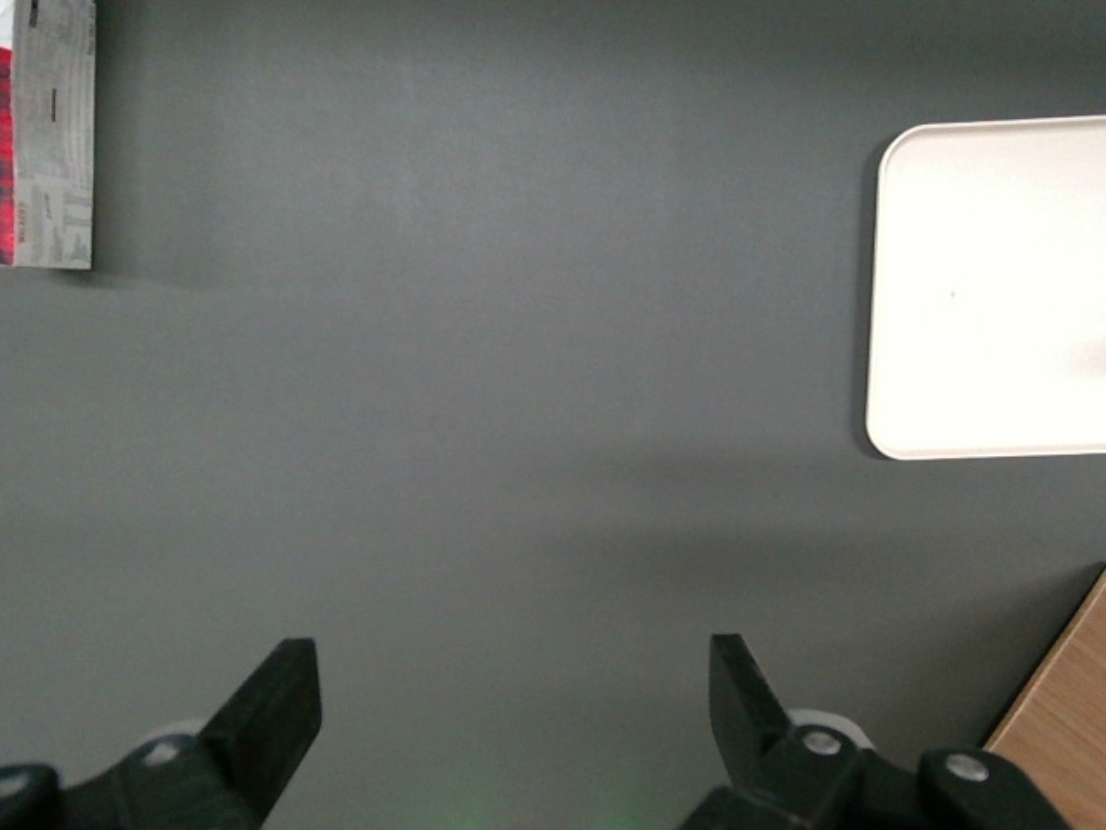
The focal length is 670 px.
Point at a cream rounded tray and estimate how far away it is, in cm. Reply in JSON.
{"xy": [989, 294], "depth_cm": 53.8}
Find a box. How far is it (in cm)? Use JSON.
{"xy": [47, 35], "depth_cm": 48.5}
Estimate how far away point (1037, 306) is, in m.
0.539
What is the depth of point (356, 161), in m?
0.536
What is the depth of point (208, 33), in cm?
52.1
